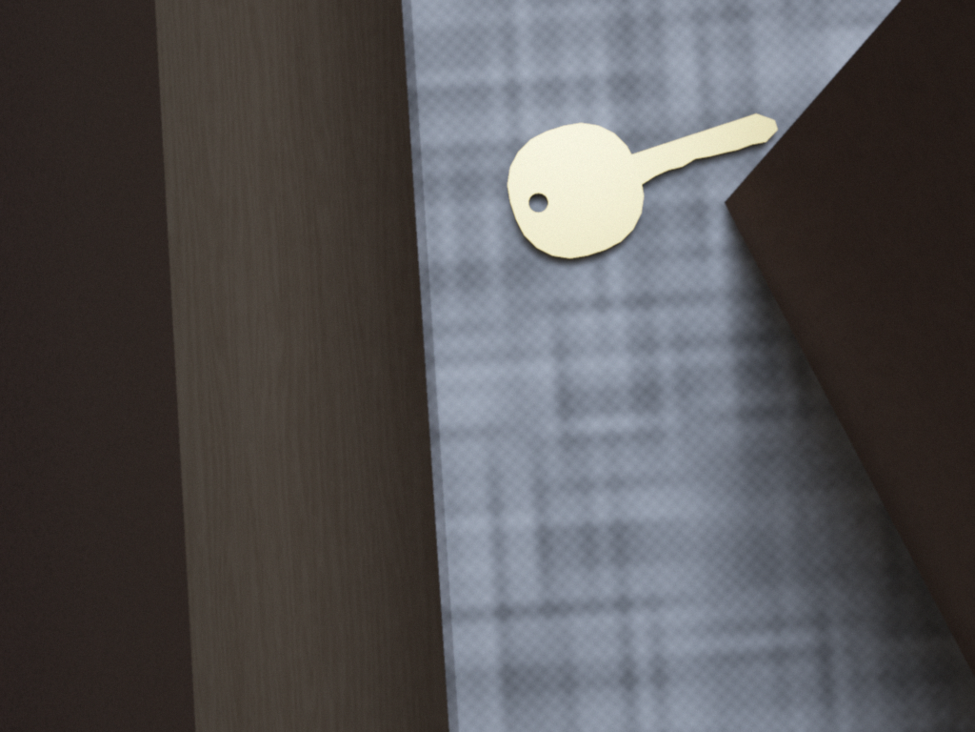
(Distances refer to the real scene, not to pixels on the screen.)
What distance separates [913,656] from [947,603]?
0.016 metres

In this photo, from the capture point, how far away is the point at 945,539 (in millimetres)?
281

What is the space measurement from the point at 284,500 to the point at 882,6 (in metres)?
0.781

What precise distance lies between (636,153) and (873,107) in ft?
0.373

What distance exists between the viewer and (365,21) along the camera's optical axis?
1.074 m

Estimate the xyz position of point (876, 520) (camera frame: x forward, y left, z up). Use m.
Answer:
(0.316, -0.077, -0.031)

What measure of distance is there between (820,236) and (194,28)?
2.870 feet

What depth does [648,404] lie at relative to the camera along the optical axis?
1.041 feet

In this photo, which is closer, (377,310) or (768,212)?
(768,212)

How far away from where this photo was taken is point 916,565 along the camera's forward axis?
31.4 cm

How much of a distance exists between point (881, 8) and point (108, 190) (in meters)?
0.652

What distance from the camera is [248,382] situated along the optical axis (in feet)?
3.477

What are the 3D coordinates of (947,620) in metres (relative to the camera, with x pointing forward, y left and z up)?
(0.311, -0.090, -0.049)

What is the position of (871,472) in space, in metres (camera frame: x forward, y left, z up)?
(0.312, -0.075, -0.021)

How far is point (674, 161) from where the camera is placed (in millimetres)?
317

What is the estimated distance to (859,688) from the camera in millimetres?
314

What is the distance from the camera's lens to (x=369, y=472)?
3.464 ft

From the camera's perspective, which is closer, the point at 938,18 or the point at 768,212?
the point at 938,18

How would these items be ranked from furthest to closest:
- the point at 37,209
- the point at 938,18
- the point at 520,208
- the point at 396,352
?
the point at 396,352 > the point at 37,209 > the point at 520,208 > the point at 938,18

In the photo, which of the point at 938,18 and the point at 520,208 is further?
the point at 520,208

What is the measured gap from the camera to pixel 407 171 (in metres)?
1.067

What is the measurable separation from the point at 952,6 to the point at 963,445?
0.307 ft

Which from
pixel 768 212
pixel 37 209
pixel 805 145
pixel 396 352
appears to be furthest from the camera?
pixel 396 352
